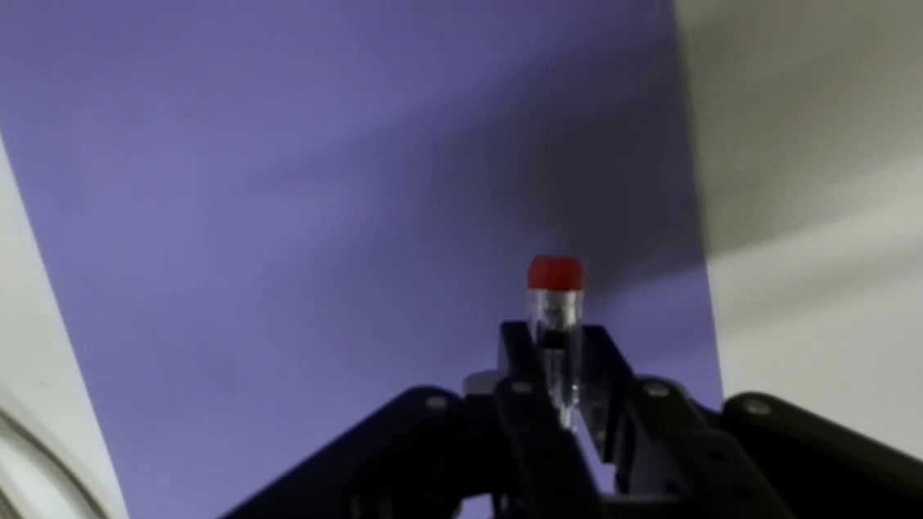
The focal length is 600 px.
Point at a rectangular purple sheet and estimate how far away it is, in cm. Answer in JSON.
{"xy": [313, 245], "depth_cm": 24.1}
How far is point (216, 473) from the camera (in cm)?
26.6
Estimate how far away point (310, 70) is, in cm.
22.7
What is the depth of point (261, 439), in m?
0.261
